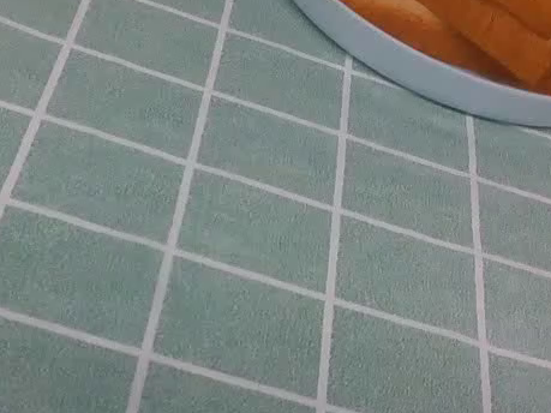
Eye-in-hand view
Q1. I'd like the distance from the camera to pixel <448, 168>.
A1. The camera is 38.7 centimetres from pixel <448, 168>.

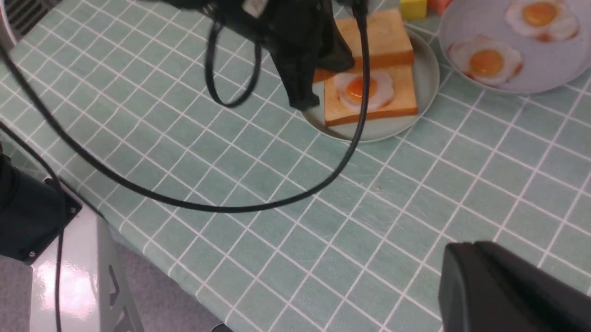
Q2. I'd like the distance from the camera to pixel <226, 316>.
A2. The camera is 47.6 centimetres from pixel <226, 316>.

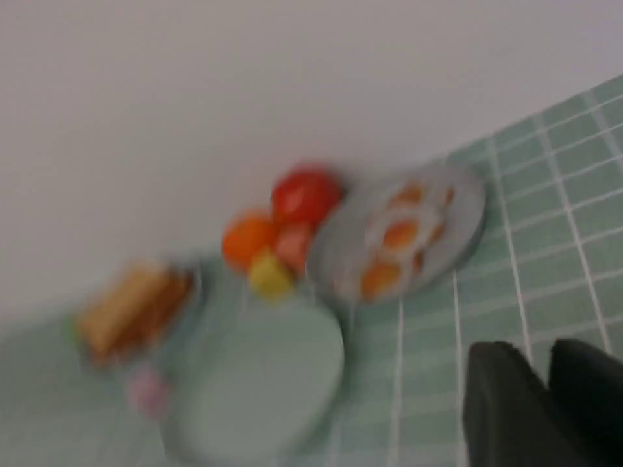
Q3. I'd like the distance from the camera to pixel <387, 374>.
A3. The camera is 45.6 centimetres from pixel <387, 374>.

